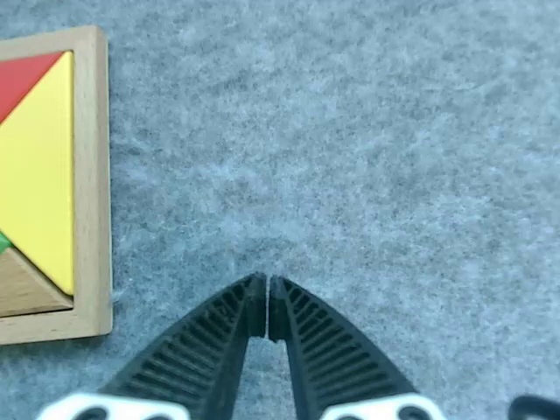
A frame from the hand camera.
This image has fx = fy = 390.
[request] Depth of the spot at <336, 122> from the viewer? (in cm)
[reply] 14.7 cm.
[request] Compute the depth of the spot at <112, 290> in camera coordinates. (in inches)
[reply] 5.6 in.
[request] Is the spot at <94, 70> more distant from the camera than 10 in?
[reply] No.
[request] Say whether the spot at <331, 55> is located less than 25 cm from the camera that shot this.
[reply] Yes.
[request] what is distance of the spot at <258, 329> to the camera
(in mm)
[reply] 117 mm.
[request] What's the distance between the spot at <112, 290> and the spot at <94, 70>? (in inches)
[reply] 3.3 in.
